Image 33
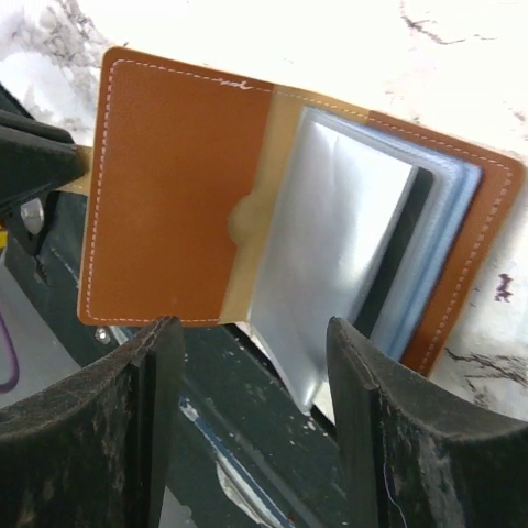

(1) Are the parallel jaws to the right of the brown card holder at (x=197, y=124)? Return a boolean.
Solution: True
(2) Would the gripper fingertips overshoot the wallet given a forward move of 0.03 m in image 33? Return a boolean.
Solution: False
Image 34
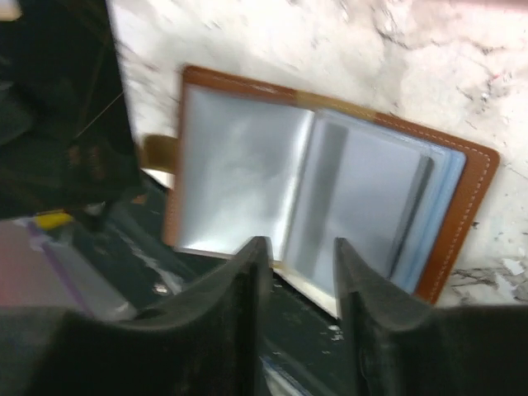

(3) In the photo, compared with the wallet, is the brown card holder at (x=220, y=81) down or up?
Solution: Up.
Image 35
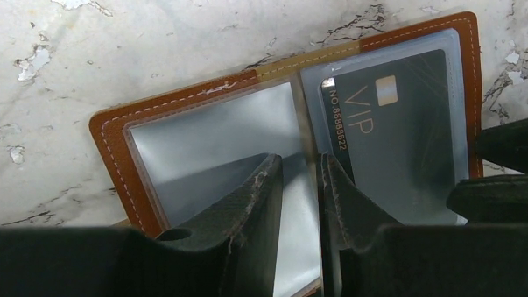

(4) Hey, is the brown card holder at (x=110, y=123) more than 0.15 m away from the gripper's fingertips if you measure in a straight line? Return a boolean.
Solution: False
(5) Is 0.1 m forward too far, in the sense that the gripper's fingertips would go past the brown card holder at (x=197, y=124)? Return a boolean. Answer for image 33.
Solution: True
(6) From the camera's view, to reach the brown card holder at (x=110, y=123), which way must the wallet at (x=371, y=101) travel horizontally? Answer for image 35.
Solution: Left.
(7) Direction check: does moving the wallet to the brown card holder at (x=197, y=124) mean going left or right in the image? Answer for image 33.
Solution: Left.
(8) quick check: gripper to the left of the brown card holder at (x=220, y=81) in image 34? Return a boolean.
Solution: False
